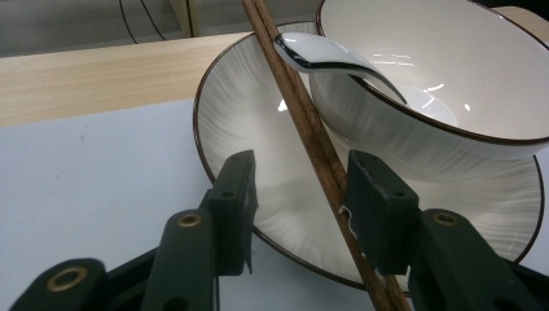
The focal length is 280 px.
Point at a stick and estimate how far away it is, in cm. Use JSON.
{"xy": [387, 297], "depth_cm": 8.0}
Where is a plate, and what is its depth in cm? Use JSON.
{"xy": [242, 119], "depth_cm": 16.5}
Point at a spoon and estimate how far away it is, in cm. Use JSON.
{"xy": [313, 55], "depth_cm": 8.0}
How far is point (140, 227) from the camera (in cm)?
13.4
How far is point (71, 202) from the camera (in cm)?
13.8
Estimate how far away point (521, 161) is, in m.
0.15
